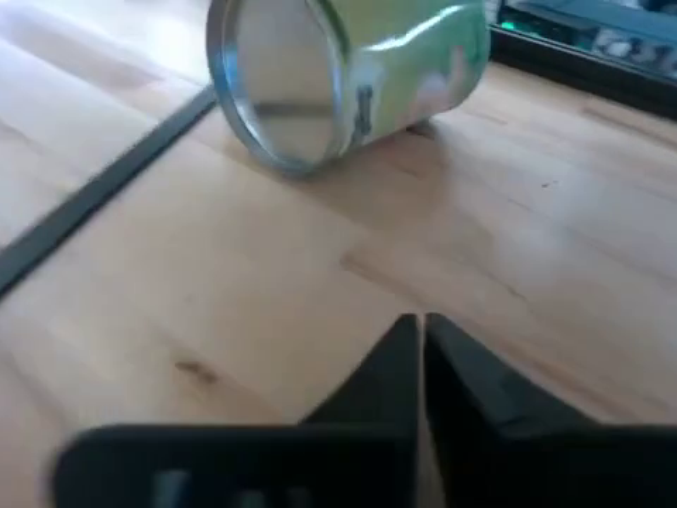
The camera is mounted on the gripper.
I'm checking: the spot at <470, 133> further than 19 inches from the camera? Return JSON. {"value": false}
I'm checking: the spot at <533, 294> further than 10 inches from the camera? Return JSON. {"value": false}
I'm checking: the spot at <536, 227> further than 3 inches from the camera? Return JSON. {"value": true}
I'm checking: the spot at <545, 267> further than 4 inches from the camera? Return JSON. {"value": true}
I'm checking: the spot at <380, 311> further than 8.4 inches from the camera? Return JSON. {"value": false}
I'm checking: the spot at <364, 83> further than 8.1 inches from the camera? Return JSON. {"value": false}
